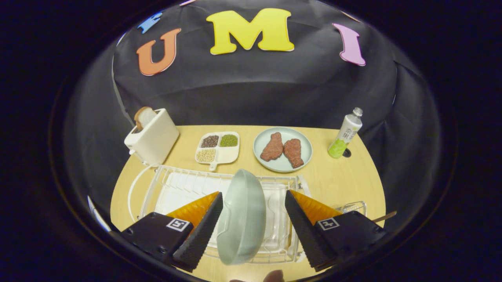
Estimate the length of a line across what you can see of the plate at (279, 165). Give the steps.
Real span ≈ 21.0 cm
Edges: (253, 149), (312, 149)
Span in pixels = 312 - 253 = 59 px
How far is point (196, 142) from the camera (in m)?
0.49
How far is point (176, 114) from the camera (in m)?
0.61
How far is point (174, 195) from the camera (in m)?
0.30
